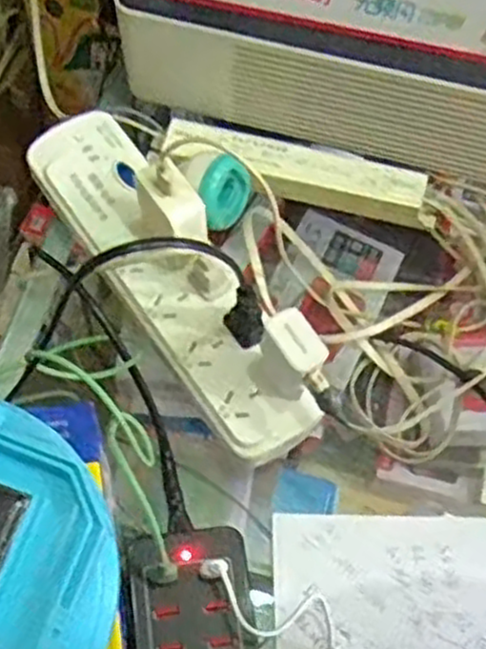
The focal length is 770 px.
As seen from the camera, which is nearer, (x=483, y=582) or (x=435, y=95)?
(x=483, y=582)

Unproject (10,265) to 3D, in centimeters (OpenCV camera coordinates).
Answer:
(-33.9, -8.6, 110.1)

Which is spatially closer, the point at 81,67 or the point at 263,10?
the point at 263,10

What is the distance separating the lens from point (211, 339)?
1.561ft

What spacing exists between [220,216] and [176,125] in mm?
87

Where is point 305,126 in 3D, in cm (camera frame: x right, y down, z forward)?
(4.3, -14.1, 57.2)

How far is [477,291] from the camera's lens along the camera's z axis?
53.3 centimetres

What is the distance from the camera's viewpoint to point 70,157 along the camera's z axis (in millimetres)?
534

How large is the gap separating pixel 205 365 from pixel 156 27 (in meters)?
0.23

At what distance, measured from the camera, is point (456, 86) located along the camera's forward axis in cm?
49.9

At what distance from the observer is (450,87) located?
501 millimetres

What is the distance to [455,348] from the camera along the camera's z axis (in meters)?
0.52

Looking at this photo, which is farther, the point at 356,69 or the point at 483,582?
the point at 356,69

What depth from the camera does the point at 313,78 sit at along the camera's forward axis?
526 mm

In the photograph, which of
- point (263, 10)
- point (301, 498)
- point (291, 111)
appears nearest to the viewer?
point (263, 10)

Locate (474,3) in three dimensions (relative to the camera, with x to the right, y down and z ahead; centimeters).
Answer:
(13.3, -18.6, 48.0)

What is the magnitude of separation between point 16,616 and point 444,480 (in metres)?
0.49

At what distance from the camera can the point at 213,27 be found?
1.669 feet

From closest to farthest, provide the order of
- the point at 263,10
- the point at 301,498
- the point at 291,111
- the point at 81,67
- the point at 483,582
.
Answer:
the point at 483,582
the point at 263,10
the point at 291,111
the point at 301,498
the point at 81,67

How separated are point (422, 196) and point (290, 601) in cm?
29.0

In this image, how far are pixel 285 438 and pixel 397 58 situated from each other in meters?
0.25

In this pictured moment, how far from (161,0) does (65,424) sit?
11.27 inches

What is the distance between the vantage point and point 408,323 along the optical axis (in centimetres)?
52.8
